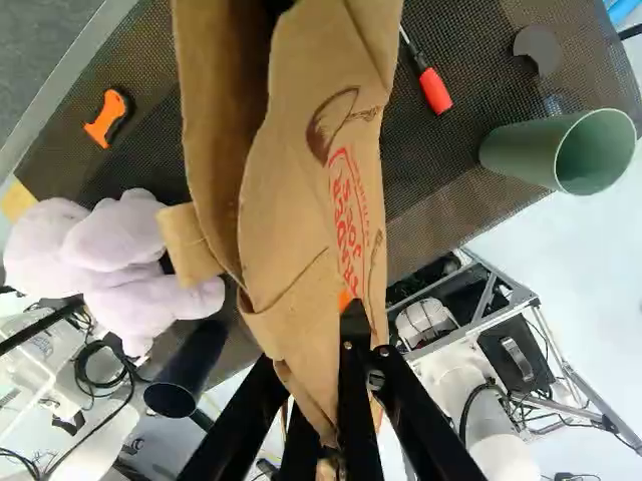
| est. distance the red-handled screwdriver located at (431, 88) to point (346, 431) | 428 mm |
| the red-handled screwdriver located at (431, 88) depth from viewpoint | 350 mm |
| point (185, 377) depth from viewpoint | 413 mm |
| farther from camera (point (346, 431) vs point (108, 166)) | point (108, 166) |
